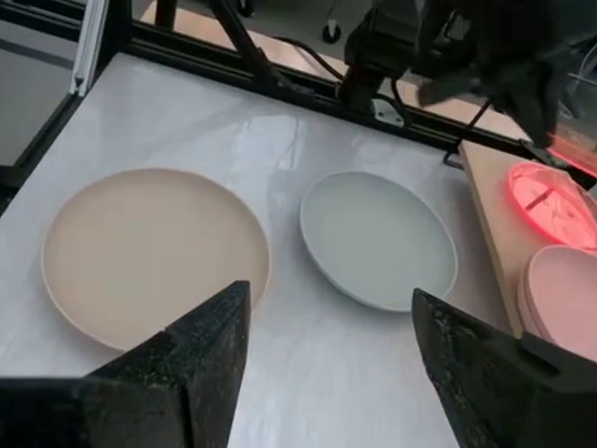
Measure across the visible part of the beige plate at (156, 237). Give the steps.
Physical span ≈ 18.9 cm
Edges: (48, 288), (253, 214)
Span in the image = √((253 − 48)² + (288 − 214)²) = 218 px
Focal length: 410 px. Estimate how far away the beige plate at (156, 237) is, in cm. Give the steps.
Distance = focal length × physical span / span in the image = 410 × 18.9 / 218 = 35.5 cm
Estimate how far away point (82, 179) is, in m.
0.409
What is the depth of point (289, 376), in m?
0.348
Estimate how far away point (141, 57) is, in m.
0.561
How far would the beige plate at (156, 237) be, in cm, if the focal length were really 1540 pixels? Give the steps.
Distance = focal length × physical span / span in the image = 1540 × 18.9 / 218 = 133.5 cm
